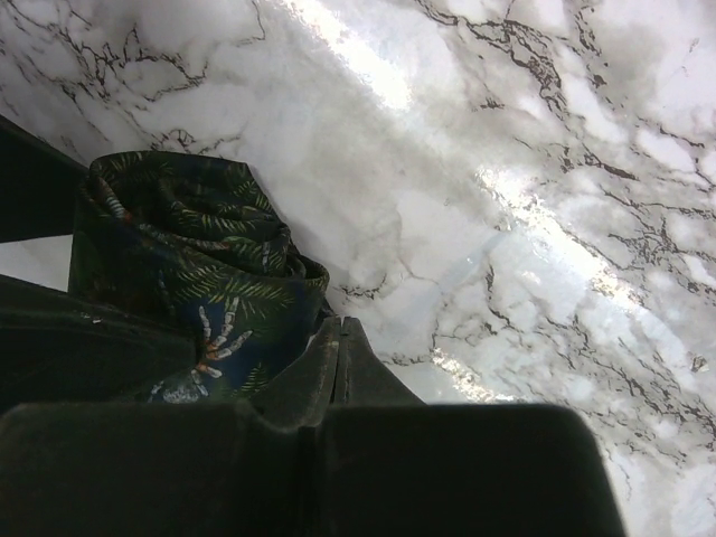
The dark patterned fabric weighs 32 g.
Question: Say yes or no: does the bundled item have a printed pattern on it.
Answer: Yes

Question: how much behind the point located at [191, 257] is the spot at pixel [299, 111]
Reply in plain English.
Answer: Behind the point located at [191, 257], at a greater camera distance, sits the spot at pixel [299, 111], by 4.0 cm.

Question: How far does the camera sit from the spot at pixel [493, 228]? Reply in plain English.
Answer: The range from the camera to the spot at pixel [493, 228] is 16.6 cm.

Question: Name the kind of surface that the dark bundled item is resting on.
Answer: A white marble-patterned surface

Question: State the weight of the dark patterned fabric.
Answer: 32 g

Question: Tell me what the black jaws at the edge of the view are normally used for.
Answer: They are used for grasping and holding objects.

